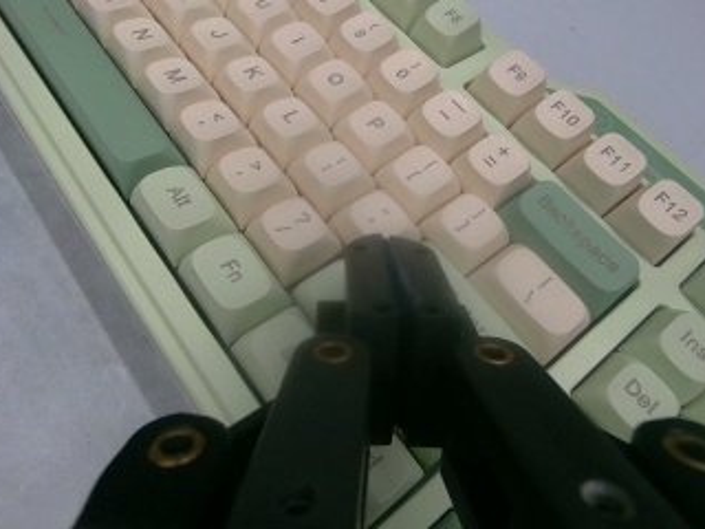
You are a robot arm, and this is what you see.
Question: What's the depth to pixel (329, 413)? Round it. Tell me briefly.
Answer: I'd say 6 cm.

Question: What is the distance between the camera and pixel (604, 228)? Round it. Tell me briefly.
Answer: I'd estimate 12 cm.

Question: distance from camera to pixel (188, 128)? Round it. Tell me briefly.
Answer: The depth is 12 cm.

Question: what's the real distance pixel (604, 228) to pixel (34, 124)
Round it. Tell me briefly.
Answer: About 15 cm apart.

Question: From where this photo was taken, how far away is pixel (626, 298)? Round it. Tell me briefly.
Answer: About 12 cm from the camera.

Question: Distance from pixel (329, 413) to pixel (626, 298)? Round it. Tell me briefly.
Answer: 10 cm

Question: How far from the camera would you say pixel (120, 307) is? Round it. Tell me briefly.
Answer: Approximately 13 cm.

